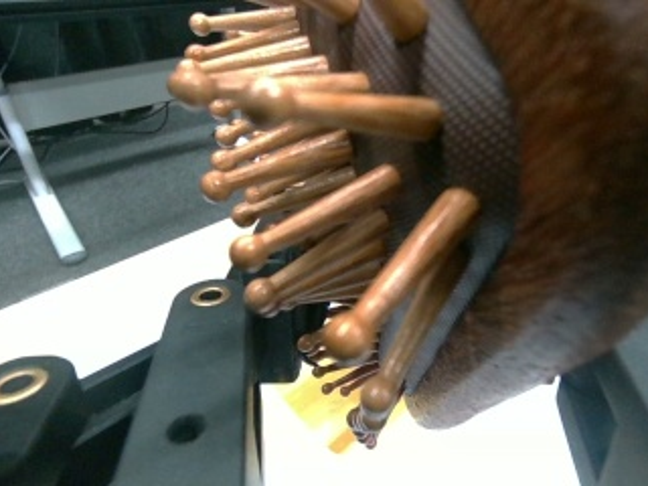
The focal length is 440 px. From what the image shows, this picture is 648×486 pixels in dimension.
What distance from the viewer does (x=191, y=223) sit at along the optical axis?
1476 millimetres

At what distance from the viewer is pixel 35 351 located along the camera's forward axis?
0.388 m

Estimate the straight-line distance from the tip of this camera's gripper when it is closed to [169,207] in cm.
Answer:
152.9

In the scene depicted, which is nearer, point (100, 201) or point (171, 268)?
point (171, 268)

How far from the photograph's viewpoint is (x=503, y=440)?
12.92 inches

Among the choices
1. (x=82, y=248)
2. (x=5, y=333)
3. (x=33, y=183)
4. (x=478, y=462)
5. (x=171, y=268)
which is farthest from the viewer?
(x=33, y=183)

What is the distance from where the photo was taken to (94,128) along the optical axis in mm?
1857

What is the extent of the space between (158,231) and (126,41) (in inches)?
28.81

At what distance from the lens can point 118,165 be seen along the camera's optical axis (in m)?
1.712

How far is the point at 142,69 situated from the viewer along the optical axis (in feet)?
5.076

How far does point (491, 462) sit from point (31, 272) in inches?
53.39

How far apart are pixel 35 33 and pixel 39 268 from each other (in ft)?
2.526

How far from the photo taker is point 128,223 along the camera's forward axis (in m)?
1.452

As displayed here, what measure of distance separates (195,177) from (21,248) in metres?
0.586

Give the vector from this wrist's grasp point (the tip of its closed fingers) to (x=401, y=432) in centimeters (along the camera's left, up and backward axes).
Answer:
(-4.6, -15.0, -22.6)

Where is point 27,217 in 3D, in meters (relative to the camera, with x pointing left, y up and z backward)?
(0.932, 0.080, -1.463)

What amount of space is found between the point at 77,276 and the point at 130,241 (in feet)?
0.575

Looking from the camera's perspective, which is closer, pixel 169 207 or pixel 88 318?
pixel 88 318

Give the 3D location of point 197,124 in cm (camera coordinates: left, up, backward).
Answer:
(55.9, 52.8, -201.0)

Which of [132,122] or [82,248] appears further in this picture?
[132,122]

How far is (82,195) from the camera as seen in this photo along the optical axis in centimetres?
155.1

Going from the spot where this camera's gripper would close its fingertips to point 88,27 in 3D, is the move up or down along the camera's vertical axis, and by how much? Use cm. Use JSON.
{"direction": "up", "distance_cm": 72.6}

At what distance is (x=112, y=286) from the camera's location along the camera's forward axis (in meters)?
0.447

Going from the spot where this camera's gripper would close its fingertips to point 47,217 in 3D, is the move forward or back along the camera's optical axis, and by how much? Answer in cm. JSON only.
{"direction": "forward", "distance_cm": 130.5}

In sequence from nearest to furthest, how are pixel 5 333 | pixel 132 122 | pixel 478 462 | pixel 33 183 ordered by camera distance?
1. pixel 478 462
2. pixel 5 333
3. pixel 33 183
4. pixel 132 122

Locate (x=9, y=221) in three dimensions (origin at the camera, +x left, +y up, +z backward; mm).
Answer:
(977, 66, -1448)

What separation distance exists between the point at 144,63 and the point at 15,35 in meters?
0.365
